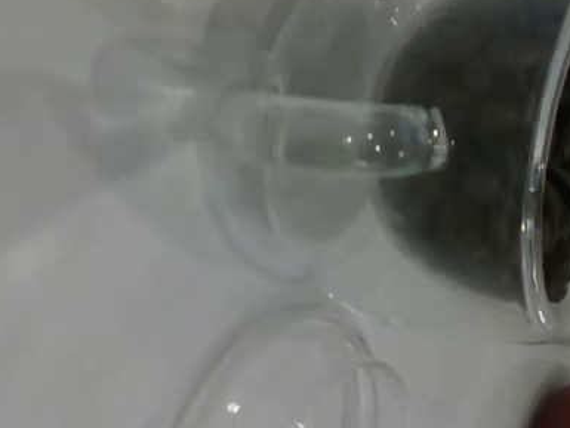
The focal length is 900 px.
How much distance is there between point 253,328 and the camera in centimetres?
23.7

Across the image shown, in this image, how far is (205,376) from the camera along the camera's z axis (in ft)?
0.739

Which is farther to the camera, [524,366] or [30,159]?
[524,366]

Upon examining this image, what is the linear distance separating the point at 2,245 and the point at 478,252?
0.091 metres

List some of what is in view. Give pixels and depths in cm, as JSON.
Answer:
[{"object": "coffee cup", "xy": [470, 108], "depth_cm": 17.8}]

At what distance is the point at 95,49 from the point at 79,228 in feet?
0.117

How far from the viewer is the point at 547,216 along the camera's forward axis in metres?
0.188

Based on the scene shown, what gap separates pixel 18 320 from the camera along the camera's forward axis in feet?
0.586

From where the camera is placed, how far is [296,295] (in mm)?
249

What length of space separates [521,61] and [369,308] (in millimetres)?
124

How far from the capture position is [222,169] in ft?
0.705

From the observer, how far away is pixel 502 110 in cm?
17.3

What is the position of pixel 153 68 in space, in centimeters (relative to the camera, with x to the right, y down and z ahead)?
(-2.7, -3.1, 19.2)

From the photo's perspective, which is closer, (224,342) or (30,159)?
(30,159)

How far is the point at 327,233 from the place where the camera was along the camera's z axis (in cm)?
25.5

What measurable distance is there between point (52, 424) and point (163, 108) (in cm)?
6.8

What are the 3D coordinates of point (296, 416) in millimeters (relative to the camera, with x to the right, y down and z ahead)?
(4, 58, 261)

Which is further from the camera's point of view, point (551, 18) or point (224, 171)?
point (224, 171)
